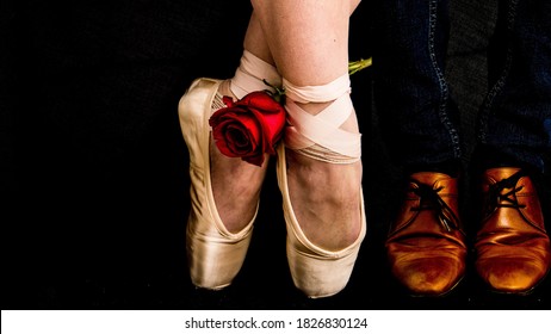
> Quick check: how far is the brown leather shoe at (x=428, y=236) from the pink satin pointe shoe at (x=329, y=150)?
Around 20 centimetres.
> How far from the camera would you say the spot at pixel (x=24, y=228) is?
Around 127 centimetres.
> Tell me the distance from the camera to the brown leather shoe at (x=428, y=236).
Around 118 centimetres.
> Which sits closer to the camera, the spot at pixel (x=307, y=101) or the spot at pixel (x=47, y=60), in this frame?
The spot at pixel (x=307, y=101).
